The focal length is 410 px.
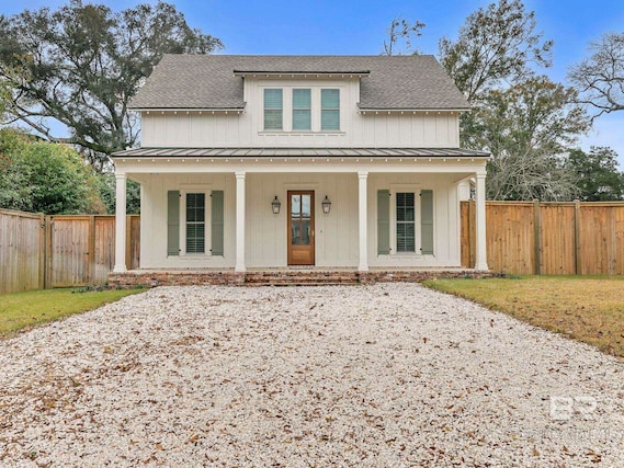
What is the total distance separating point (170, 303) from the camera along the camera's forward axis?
756cm

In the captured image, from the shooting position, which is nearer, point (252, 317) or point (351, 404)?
point (351, 404)

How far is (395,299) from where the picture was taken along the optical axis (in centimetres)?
764

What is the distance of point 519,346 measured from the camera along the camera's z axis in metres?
4.78

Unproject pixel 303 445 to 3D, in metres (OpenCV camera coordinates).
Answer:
(-0.06, 1.42, 2.77)

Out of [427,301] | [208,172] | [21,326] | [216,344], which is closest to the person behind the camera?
[216,344]

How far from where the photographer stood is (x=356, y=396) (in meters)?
3.50

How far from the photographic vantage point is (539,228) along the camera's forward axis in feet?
37.5

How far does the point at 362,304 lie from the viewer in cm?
728

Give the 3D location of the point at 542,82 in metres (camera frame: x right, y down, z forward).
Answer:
(11.28, -7.42, 20.29)

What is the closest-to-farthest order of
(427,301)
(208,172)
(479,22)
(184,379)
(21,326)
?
(184,379) < (21,326) < (427,301) < (208,172) < (479,22)

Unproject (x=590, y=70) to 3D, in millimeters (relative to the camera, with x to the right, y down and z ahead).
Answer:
(12684, -7444, 18886)

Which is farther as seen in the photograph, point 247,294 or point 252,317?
point 247,294

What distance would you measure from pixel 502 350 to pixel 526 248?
787 cm

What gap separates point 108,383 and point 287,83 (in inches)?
385

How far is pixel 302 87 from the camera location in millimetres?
11732

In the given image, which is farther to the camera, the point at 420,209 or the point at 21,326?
the point at 420,209

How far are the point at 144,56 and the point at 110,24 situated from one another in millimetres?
2416

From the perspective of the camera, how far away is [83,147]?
2377 centimetres

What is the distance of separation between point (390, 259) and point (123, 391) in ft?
28.8

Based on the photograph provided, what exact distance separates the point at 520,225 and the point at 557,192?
862 centimetres

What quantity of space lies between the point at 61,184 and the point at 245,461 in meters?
12.1

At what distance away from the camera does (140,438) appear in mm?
2872
